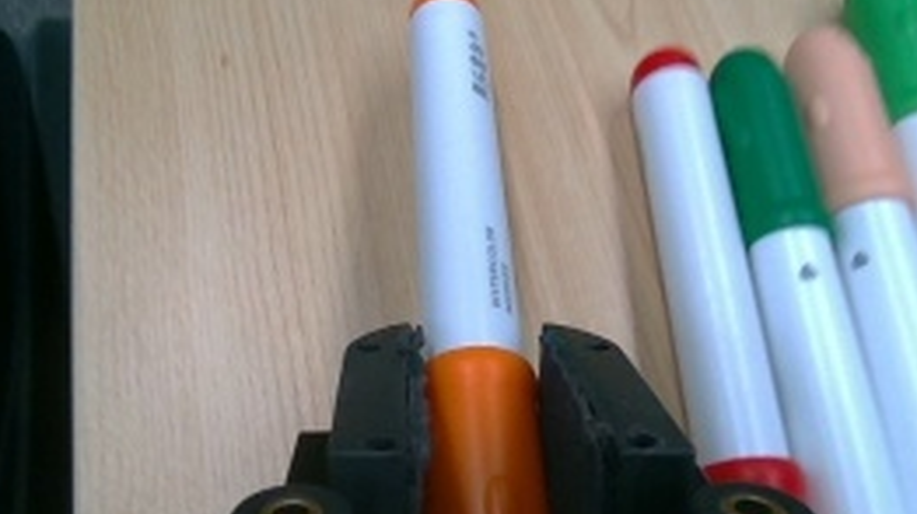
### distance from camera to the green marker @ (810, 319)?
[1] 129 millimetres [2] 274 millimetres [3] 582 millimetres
[1] 129 millimetres

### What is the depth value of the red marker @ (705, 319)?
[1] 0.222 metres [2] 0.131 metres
[2] 0.131 metres

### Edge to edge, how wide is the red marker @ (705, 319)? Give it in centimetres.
1.5 centimetres

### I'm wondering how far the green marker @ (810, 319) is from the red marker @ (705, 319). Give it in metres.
0.017 metres

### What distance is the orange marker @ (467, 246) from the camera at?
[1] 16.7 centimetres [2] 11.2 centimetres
[2] 11.2 centimetres

